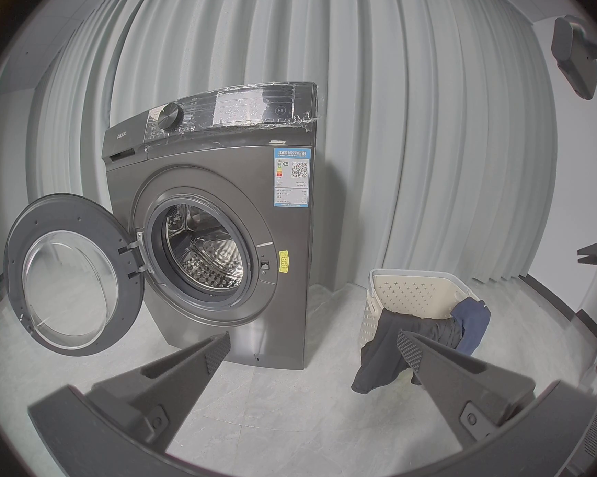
[INFO] camera distance the drum @ 203,249 minus the point at 271,161: 420 millimetres
[INFO] camera distance the point at 387,236 minus the point at 290,391: 402 millimetres
[INFO] camera distance the point at 335,187 minus the point at 393,328: 469 millimetres
